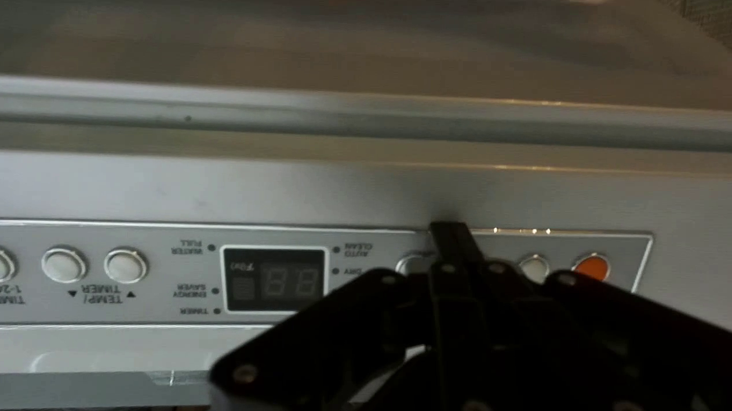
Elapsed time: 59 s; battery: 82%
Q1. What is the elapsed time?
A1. The elapsed time is 59 s.

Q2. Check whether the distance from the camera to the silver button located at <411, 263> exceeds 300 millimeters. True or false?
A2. false

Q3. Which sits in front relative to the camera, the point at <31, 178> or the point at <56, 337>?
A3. Measured from the camera, the closer of the point at <31, 178> and the point at <56, 337> is the point at <31, 178>.

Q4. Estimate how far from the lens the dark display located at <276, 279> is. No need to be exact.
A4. From the viewpoint of this photo, the dark display located at <276, 279> is 175 millimeters away.

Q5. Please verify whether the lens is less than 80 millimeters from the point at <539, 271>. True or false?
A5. false

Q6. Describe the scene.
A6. A silvery appliance with a control panel fills most of the view, and its labels appear upside down. The panel has a row of round buttons and a small digital display. A black gripper reaches in from the bottom and covers part of the panel.

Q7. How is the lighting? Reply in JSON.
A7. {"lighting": "dim"}

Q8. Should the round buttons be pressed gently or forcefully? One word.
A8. Gently

